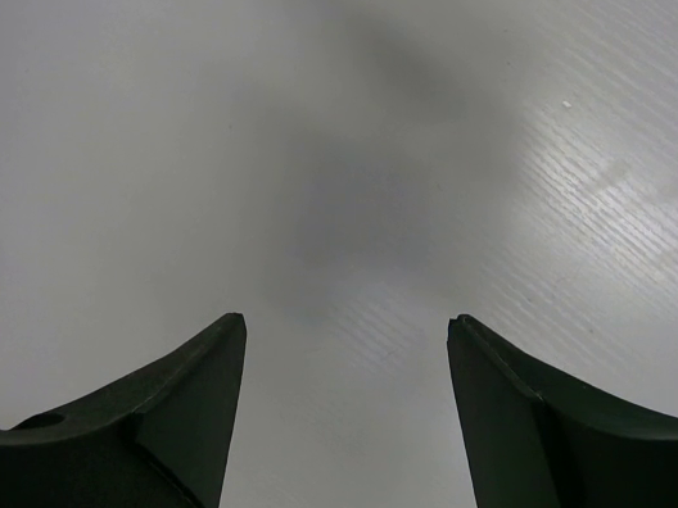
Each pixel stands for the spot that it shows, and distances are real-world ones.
The spot at pixel (468,99) and the spot at pixel (121,261) sit about 19.9 cm from each other.
The actual distance between the spot at pixel (575,67) and the spot at pixel (509,58) is close to 2.7 cm.
The camera is separated from the spot at pixel (121,261) by 28.0 cm.
Judging by eye, the spot at pixel (654,295) is 21.4 cm from the camera.
The spot at pixel (654,295) and the spot at pixel (143,417) sit about 21.6 cm from each other.
Between the spot at pixel (468,99) and the spot at pixel (143,417), the greater distance from the camera belongs to the spot at pixel (468,99).
The estimated depth of the spot at pixel (509,58) from the camera is 20.5 cm.
The spot at pixel (575,67) lies at roughly 19.9 cm from the camera.
